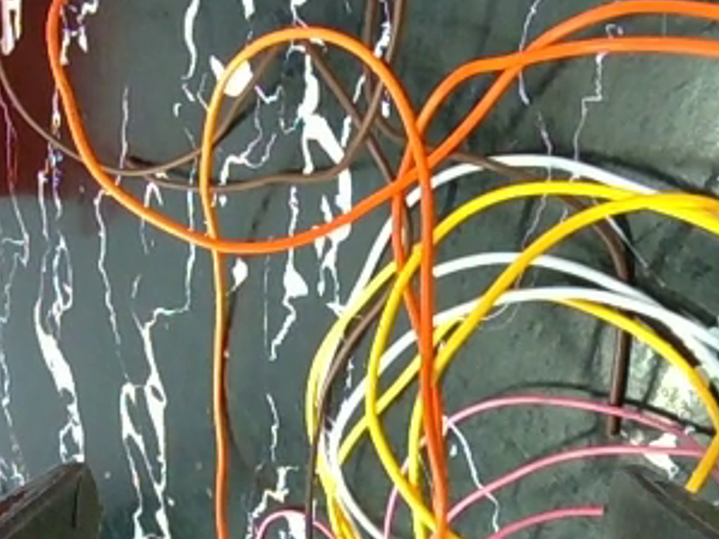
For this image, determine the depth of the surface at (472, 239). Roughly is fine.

Close to 19 cm.

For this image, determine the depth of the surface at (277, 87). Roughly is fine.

Close to 22 cm.

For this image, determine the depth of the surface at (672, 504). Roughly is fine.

Close to 12 cm.

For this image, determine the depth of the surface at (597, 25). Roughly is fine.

Close to 16 cm.

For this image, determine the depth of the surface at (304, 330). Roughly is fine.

Close to 23 cm.

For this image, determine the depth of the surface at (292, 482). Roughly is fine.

Close to 25 cm.

